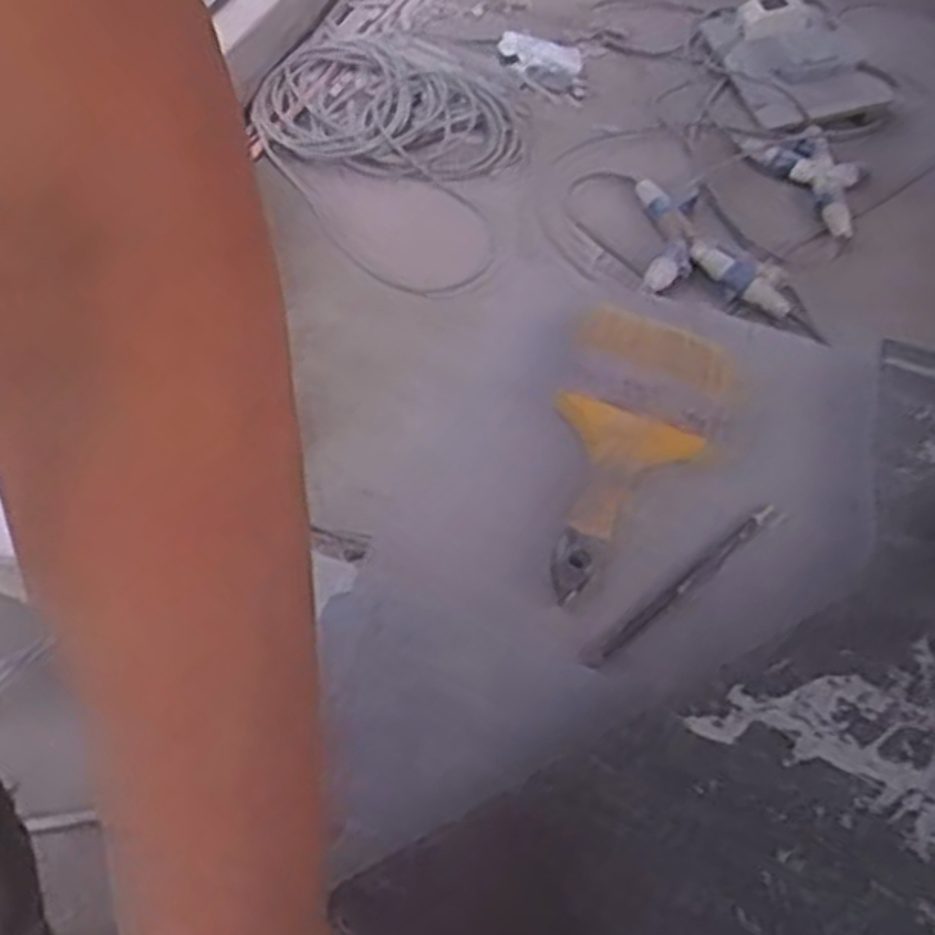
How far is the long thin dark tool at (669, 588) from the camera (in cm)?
59.8
